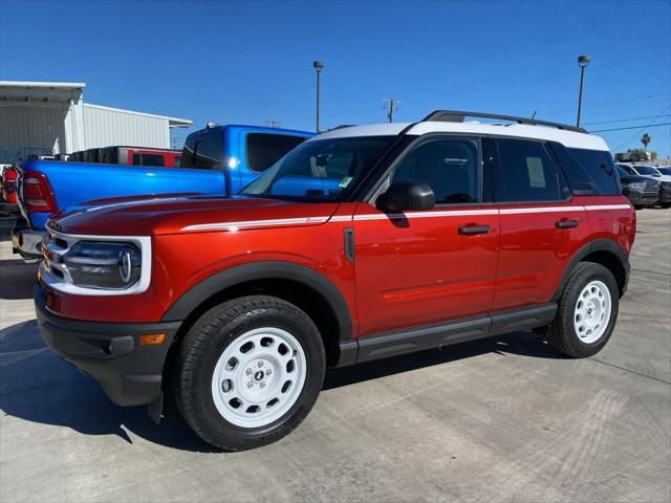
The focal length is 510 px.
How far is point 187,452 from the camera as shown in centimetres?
280

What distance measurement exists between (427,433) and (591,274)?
2239 mm

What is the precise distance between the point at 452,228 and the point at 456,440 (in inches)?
51.6

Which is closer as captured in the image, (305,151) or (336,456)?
(336,456)

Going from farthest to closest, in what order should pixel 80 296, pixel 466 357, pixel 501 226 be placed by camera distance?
pixel 466 357 → pixel 501 226 → pixel 80 296

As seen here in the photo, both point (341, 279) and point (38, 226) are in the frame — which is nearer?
point (341, 279)

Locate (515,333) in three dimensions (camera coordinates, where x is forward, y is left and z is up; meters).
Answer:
(5.15, -1.82, -0.83)

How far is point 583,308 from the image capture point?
14.3 ft

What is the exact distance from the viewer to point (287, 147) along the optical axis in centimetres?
693

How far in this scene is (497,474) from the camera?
2.66m

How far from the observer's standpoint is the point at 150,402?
104 inches

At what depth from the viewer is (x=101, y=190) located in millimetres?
5324

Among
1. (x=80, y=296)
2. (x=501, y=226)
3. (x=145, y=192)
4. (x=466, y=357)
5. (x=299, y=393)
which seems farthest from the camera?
(x=145, y=192)

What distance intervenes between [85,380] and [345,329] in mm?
2050

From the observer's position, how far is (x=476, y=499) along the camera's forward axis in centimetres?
246

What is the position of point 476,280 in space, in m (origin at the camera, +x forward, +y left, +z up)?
(3.56, -0.98, -0.20)

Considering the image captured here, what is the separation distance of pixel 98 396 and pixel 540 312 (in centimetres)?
333

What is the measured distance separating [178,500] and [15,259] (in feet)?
23.9

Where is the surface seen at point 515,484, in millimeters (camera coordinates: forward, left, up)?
(2582, -911, -1181)

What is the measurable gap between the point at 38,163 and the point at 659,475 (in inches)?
223

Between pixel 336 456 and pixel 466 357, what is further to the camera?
pixel 466 357

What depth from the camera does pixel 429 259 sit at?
3270mm

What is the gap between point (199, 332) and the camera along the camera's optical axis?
2576 mm
